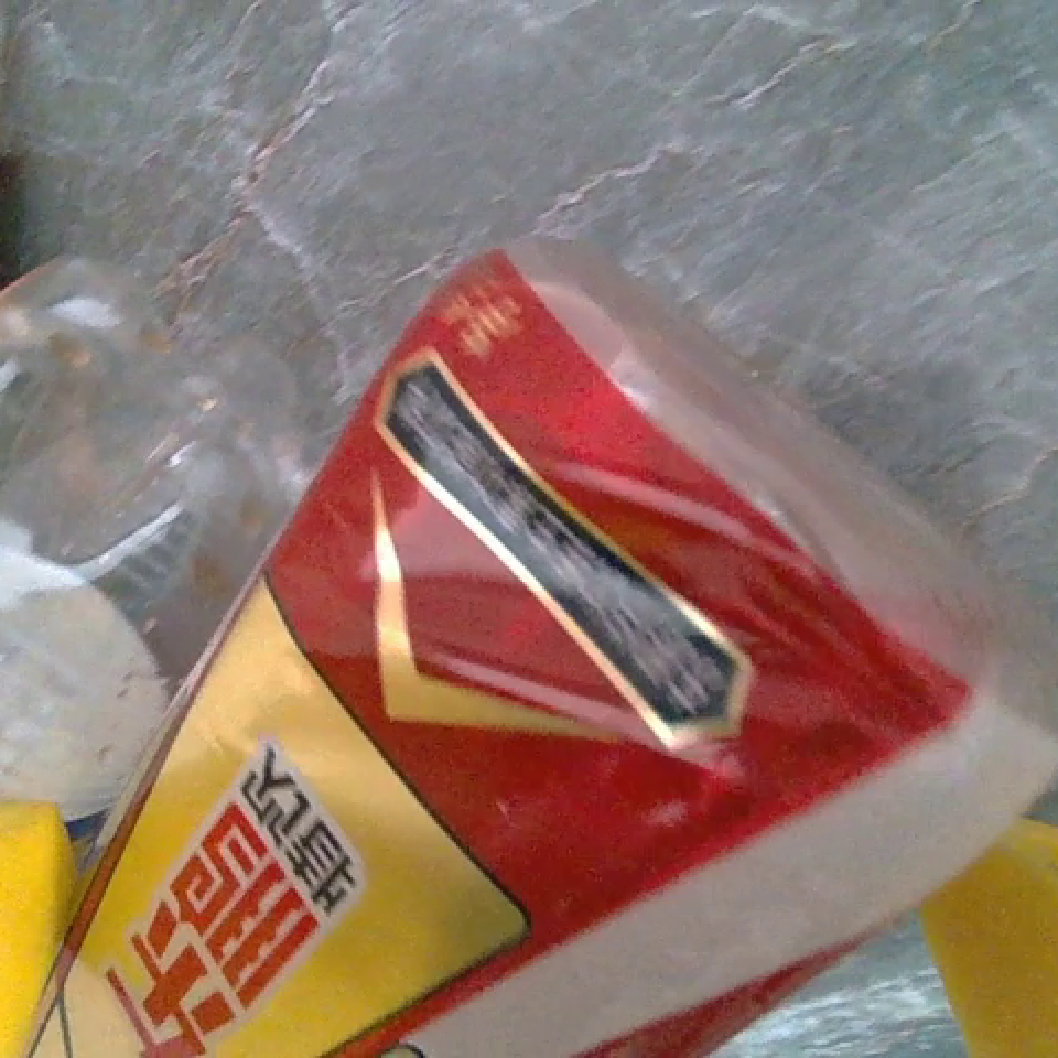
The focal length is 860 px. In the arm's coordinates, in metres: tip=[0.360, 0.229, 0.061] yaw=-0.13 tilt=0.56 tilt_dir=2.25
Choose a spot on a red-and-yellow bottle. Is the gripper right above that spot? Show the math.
Red-and-yellow bottle: at (532, 730)
Where the gripper would land: (499, 846)
Gap right in the image ≈ 0.013 m
Gap up in the image ≈ 0.022 m
Image right, in the arm's axes = (cos(yaw), sin(yaw)) = (cos(-0.13), sin(-0.13)) = (0.992, -0.130)
Image up, in the arm's axes = (-sin(yaw), cos(yaw)) = (0.130, 0.992)
Move = gap right × image right + gap up × image up = 0.013 × (0.992, -0.130) + 0.022 × (0.130, 0.992) = (0.016, 0.020) m
Goal = tip + move = (0.360, 0.229) + (0.016, 0.020) = (0.376, 0.249) m
Length of the move = √(0.016² + 0.020²) = 0.026 m
Lined up (within 0.02 m)? 0.026 ≥ 0.02, so no
